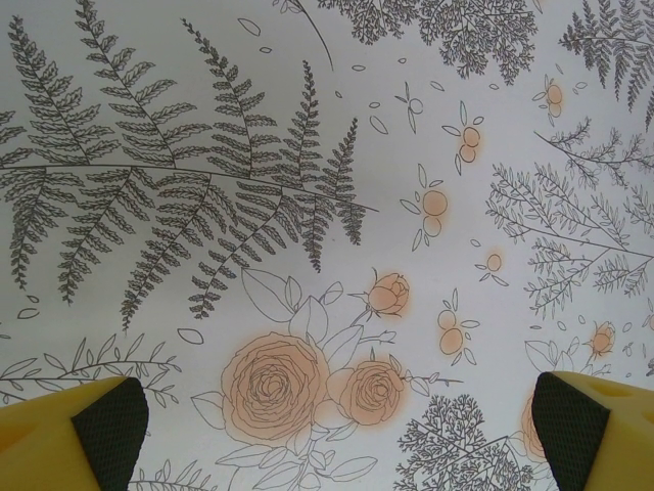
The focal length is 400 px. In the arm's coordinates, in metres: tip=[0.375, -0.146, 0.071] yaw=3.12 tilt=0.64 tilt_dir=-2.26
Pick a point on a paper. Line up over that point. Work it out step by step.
Paper: at (332, 220)
Spot straight below the gripper: (272, 346)
Offset right in the picture: about 0.023 m
Offset up in the picture: about 0.047 m
Picture right, in the arm's axes = (cos(yaw), sin(yaw)) = (cos(3.12), sin(3.12)) = (-1.000, 0.022)
Picture up, in the arm's axes = (-sin(yaw), cos(yaw)) = (-0.022, -1.000)
Move = offset right * picture right + offset up * picture up = 0.023 * (-1.000, 0.022) + 0.047 * (-0.022, -1.000) = (-0.024, -0.046) m
New position = tip + move = (0.375, -0.146) + (-0.024, -0.046) = (0.351, -0.192) m
Distance to move = sqrt((-0.024)^2 + (-0.046)^2) = 0.052 m
Lined up before the move (within 0.02 m)? 0.052 >= 0.02, so no
